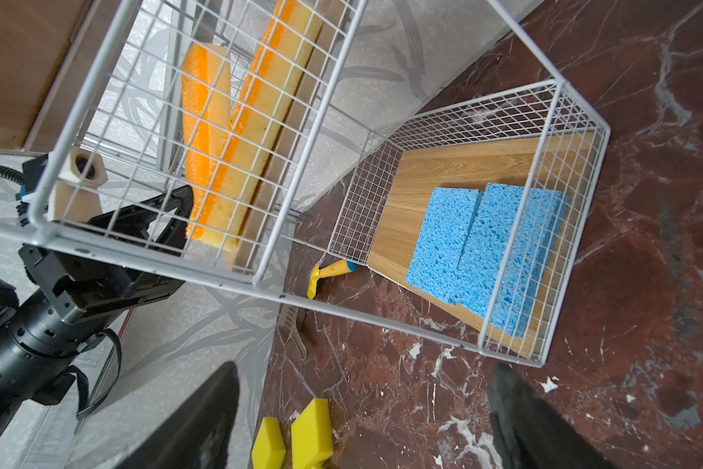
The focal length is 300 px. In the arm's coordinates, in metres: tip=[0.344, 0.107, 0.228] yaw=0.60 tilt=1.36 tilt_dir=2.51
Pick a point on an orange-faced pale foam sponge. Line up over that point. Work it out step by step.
Orange-faced pale foam sponge: pixel (265, 101)
Going straight down, the gripper lands at: (651, 423)
Offset right in the picture ≈ 0.000 m
Offset up in the picture ≈ 0.101 m
Picture right, in the arm's axes = (cos(yaw), sin(yaw)) = (cos(0.60), sin(0.60)) = (0.825, 0.565)
Picture up, in the arm's axes = (-sin(yaw), cos(yaw)) = (-0.565, 0.825)
Move = offset right × picture right + offset up × picture up = 0.000 × (0.825, 0.565) + 0.101 × (-0.565, 0.825) = (-0.057, 0.083) m
New position = tip + move = (0.344, 0.107) + (-0.057, 0.083) = (0.287, 0.190) m
Length of the move = √((-0.057)² + 0.083²) = 0.101 m
Lined up before the move (within 0.02 m)? 0.101 ≥ 0.02, so no
